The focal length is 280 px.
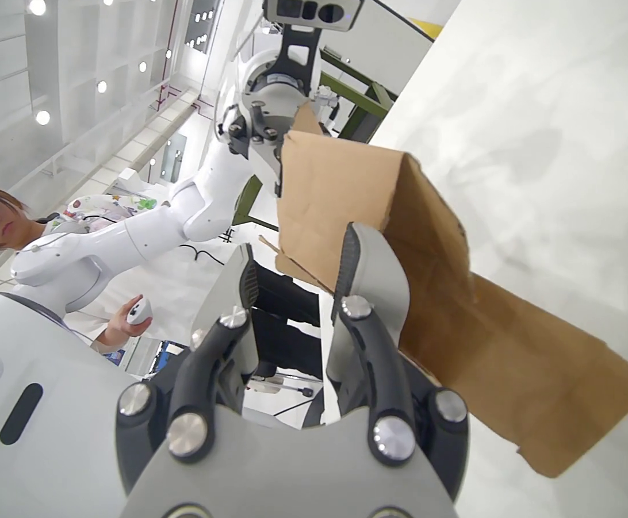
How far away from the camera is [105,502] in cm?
32.5

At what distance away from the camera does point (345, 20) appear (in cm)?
17.6

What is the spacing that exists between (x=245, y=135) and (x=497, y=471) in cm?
32.5

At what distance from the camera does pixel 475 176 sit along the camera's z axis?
294 mm

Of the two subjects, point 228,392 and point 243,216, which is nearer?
point 228,392

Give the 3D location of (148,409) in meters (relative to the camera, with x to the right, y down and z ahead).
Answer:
(-0.040, 0.037, 0.065)

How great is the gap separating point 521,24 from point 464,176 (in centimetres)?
18.3

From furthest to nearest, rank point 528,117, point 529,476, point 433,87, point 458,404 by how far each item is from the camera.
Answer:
point 433,87 > point 528,117 > point 529,476 > point 458,404

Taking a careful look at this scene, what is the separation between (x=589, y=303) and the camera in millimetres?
179

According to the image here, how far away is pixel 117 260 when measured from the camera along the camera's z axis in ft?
1.616

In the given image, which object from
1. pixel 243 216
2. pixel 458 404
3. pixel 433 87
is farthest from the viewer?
pixel 243 216

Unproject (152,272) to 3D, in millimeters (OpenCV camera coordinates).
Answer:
(-477, 34, 788)

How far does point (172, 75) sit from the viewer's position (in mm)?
5496

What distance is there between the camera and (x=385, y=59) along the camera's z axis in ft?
3.757

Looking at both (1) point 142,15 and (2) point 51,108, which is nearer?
(2) point 51,108

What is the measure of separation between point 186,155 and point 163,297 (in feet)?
18.788

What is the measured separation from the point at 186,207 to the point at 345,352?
20.17 inches

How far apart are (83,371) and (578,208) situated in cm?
58.6

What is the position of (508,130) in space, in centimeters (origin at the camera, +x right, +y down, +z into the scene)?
(20.2, -13.3, 26.7)

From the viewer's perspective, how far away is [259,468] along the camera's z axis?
5.5 cm

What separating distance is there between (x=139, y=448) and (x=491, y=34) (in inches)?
19.40

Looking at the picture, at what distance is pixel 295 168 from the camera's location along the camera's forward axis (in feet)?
0.514

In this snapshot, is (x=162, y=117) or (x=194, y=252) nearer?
(x=194, y=252)
